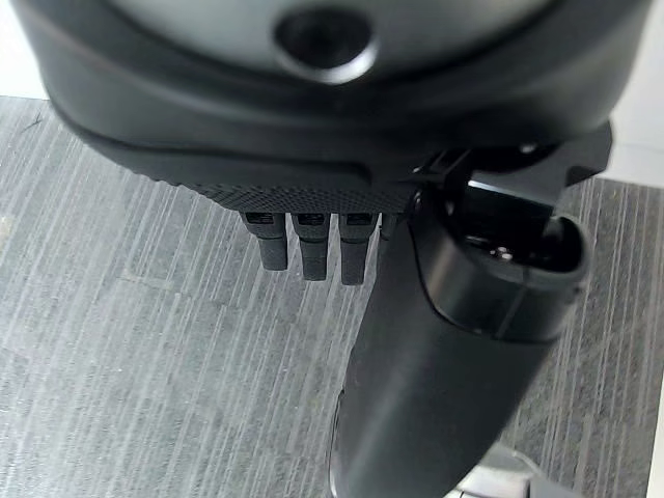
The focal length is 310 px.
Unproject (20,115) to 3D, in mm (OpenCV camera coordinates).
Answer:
(-732, -332, 684)

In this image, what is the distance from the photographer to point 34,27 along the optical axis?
0.127 feet

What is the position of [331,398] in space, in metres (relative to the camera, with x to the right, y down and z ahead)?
(-0.027, 0.233, 0.542)

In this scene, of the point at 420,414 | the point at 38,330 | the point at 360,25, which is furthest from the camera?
the point at 38,330

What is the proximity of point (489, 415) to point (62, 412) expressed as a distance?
80.1 cm

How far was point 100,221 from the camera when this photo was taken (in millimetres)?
624

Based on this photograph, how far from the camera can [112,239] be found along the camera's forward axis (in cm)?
61.5

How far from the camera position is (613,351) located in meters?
0.511

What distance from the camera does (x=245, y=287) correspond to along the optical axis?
1.891 ft

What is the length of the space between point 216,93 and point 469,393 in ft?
0.225

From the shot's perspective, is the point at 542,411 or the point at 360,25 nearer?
the point at 360,25

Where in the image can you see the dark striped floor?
[125,353]

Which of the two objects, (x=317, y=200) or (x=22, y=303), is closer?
(x=317, y=200)

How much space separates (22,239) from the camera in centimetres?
63.7

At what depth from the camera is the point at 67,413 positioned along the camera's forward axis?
58.0 cm

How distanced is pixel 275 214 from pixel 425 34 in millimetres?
69

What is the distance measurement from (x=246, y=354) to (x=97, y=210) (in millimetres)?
425

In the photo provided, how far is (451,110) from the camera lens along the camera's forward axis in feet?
0.160
